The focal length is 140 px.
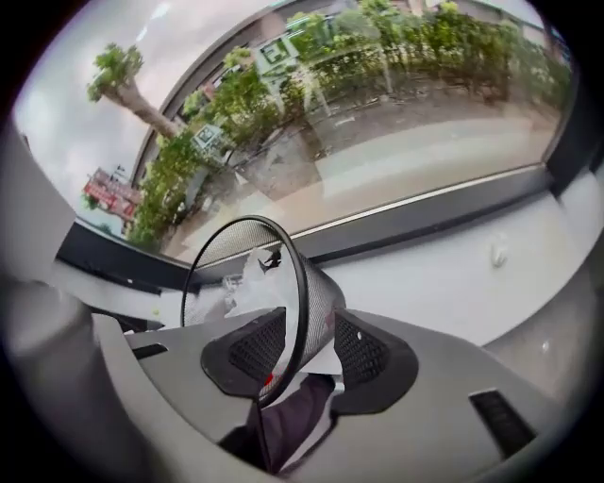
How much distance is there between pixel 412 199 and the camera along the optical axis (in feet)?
0.968

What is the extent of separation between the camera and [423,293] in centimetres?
24.3

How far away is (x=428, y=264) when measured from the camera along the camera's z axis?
263 millimetres

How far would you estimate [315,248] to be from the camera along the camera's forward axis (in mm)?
360

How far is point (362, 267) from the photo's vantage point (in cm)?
33.3

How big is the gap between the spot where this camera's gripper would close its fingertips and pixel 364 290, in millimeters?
257

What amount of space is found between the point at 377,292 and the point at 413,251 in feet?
0.438

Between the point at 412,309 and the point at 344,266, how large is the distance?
188 millimetres

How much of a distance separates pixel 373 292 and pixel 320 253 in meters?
0.156

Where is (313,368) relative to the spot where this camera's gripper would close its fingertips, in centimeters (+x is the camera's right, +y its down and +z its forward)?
(2.8, 24.8, 15.3)

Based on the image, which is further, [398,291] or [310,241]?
[310,241]

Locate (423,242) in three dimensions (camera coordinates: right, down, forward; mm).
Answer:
(289, 12, 289)

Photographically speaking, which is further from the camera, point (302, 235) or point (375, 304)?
point (302, 235)

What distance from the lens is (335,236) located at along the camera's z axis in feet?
1.146

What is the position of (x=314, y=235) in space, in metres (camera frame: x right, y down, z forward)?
(0.027, -0.007, 0.379)

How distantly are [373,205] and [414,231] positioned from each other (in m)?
0.120

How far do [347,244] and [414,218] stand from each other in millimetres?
169

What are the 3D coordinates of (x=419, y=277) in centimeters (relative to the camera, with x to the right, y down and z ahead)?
(25.7, 8.9, 26.2)

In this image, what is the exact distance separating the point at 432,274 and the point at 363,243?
0.177 meters

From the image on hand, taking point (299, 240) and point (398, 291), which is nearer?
point (398, 291)

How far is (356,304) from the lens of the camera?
29.9cm

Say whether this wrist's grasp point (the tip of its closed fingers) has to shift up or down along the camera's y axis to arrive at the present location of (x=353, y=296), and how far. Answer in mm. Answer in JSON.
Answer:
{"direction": "down", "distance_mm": 85}

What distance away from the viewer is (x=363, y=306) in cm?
29.0

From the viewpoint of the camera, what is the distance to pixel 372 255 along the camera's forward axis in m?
0.335
